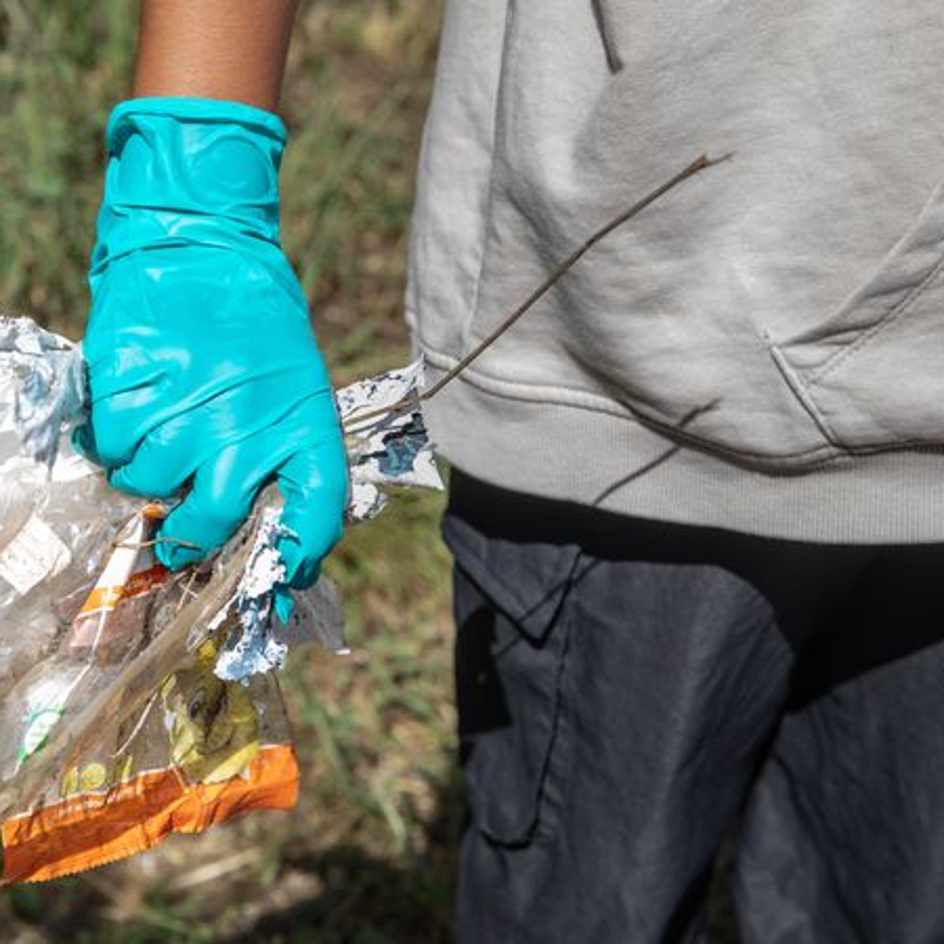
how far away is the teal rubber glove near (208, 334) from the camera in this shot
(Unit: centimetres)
81.3
